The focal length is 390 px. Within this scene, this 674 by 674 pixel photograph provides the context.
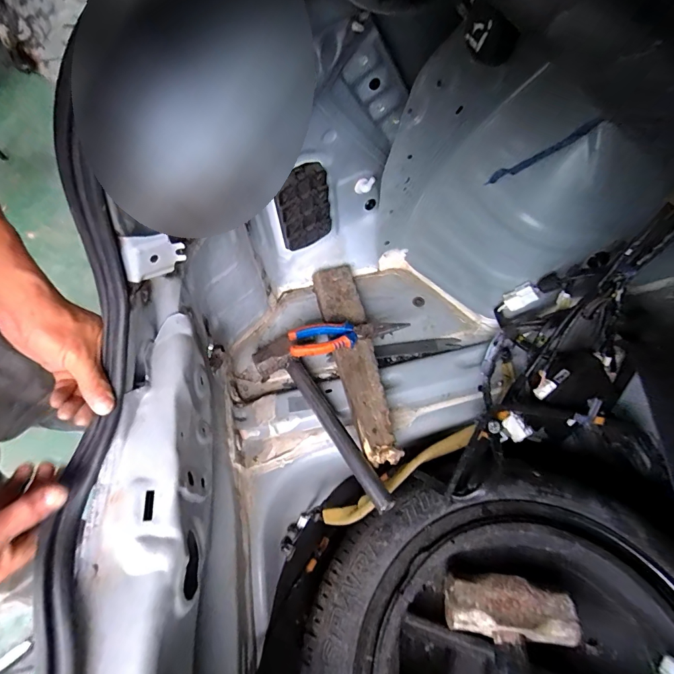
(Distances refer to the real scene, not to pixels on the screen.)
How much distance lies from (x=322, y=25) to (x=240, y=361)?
0.495 meters

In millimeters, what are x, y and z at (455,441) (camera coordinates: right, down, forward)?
(183, 161, 608)

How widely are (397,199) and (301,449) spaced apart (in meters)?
0.427

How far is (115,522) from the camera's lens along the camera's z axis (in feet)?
1.204

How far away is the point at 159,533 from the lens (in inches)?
14.58

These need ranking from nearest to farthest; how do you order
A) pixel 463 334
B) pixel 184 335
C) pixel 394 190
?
pixel 184 335, pixel 394 190, pixel 463 334

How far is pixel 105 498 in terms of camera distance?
37.8 centimetres

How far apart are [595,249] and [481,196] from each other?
18.2cm

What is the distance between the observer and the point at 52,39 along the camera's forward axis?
0.292m

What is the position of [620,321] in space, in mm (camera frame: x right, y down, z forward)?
(407, -22, 566)

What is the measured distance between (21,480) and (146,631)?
0.599 ft

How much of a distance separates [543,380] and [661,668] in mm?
355

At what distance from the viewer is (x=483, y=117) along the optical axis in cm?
51.5

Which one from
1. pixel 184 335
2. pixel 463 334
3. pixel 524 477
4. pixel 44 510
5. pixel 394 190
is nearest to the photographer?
pixel 44 510

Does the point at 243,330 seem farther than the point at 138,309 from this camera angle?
Yes

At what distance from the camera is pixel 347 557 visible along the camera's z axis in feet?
1.722

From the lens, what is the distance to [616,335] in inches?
23.15

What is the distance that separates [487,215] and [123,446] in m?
0.545

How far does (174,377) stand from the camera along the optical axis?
44.5cm

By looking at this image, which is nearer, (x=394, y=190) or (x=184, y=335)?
(x=184, y=335)

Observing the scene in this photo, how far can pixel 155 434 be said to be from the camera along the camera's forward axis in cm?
41.4

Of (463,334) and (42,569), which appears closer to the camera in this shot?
(42,569)

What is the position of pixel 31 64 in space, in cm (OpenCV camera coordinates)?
(-23.2, -20.7, 30.0)
